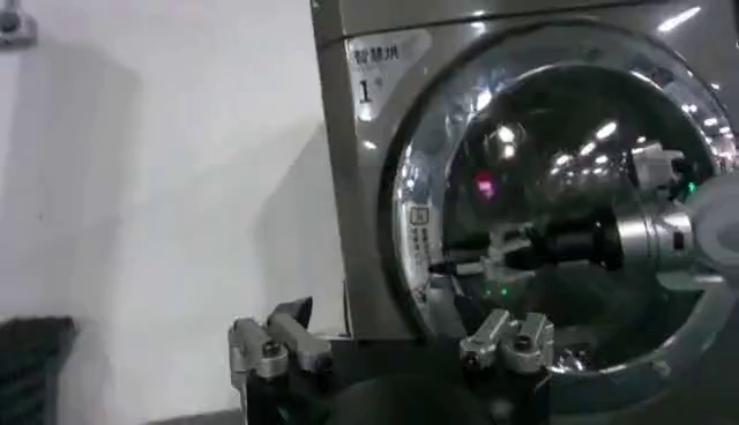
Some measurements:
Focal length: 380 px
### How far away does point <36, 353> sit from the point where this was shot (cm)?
Approximately 97.4 cm

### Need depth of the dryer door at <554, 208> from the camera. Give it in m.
Approximately 0.602 m

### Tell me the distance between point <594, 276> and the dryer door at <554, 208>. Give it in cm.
Approximately 12.6 cm

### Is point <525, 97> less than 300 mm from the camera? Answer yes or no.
No

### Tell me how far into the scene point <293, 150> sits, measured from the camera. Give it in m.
Approximately 1.171 m

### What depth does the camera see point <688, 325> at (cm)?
Approximately 55.5 cm

